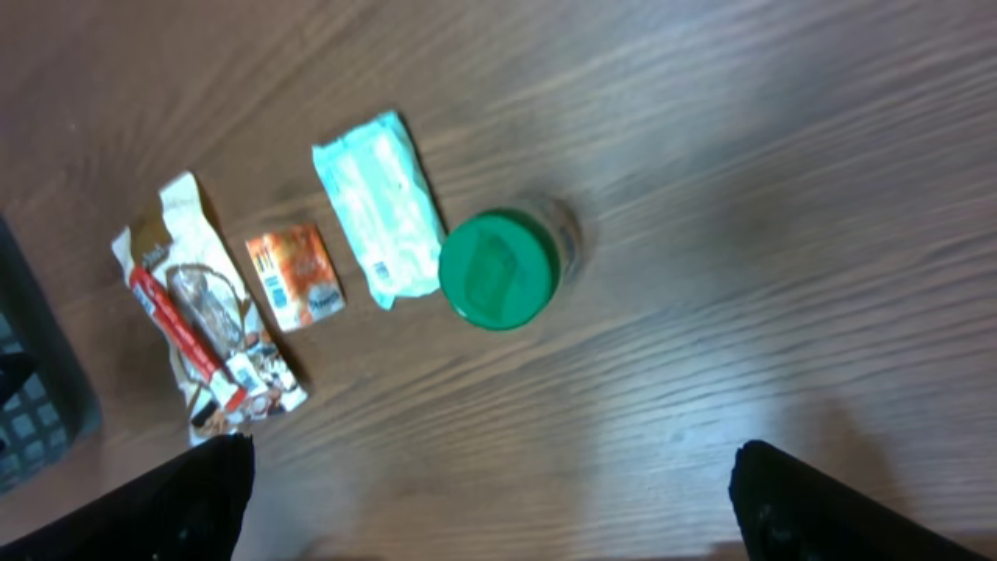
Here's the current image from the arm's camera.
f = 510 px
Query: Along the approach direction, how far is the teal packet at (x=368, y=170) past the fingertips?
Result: ~27.9 centimeters
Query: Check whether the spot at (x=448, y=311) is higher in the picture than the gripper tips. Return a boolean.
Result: True
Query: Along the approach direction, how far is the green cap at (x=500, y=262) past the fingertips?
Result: ~18.0 centimeters
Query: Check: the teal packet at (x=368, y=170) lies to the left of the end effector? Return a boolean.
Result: True
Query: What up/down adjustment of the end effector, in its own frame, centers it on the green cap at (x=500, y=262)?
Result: 3.4 centimeters down
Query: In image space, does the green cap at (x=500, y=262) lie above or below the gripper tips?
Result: Above
